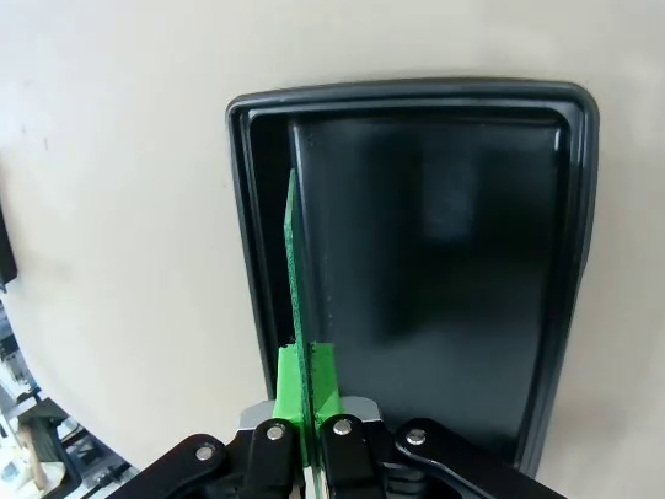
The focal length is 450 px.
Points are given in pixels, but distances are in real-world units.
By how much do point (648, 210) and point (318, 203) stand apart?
139 millimetres

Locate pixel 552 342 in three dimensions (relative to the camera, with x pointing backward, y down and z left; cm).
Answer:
(-14.9, 3.4, -8.1)

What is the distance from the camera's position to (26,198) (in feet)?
1.308

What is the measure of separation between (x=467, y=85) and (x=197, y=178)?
0.165 metres

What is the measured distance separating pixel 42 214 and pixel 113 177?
0.552ft

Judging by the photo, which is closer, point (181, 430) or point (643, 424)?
point (643, 424)

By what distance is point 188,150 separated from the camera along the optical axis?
0.240 m

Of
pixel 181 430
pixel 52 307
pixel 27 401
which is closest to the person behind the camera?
pixel 181 430

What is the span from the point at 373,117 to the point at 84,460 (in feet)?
11.514

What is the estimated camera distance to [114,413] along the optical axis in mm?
454

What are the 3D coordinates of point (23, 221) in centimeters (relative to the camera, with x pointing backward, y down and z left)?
(-42.2, -3.3, 35.0)

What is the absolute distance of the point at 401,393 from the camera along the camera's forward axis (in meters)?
0.216

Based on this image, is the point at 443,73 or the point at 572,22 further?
the point at 443,73

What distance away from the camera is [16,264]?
19.20 inches

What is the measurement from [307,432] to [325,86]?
0.384 ft

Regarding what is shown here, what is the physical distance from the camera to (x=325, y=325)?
0.226 meters

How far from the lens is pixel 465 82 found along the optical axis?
130 millimetres

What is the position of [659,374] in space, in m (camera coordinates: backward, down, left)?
(-0.144, 0.051, -0.135)

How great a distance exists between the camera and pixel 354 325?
216mm

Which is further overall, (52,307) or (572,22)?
(52,307)

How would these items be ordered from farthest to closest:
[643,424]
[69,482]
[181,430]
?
[69,482]
[181,430]
[643,424]

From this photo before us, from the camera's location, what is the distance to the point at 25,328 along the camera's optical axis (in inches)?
22.13

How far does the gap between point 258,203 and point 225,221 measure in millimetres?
60
